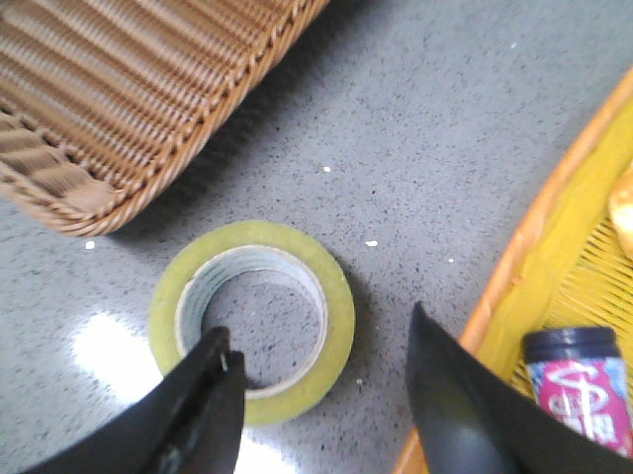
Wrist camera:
To be aimed dead at the brown basket at pixel <117, 88>, I should move in my camera view up.
Compared with the jaws, the tape at pixel <251, 246> is off to the left.
The left/right gap between the gripper fingers and the yellow basket at pixel <564, 274> measures 6 inches right.
Measured against the claw, the brown basket at pixel <117, 88> lies left.
Only counting the approach direction, the yellow basket at pixel <564, 274> is forward of the fingertip plane by 7 inches.
